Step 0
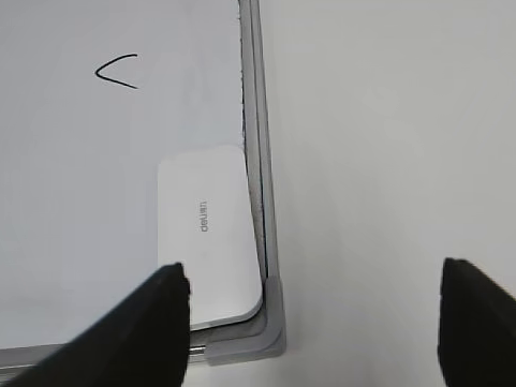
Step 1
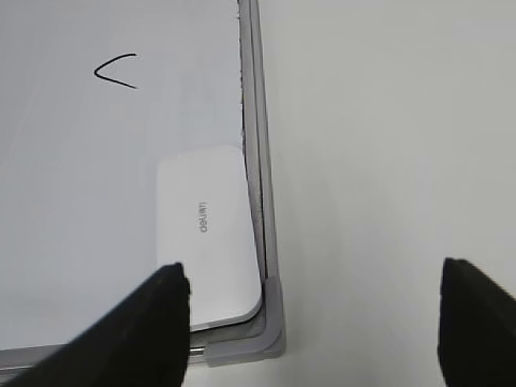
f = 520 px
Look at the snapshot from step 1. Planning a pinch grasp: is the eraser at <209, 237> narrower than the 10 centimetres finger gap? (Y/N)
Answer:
Y
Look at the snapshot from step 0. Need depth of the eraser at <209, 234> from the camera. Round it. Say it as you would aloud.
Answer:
Thirty-five centimetres
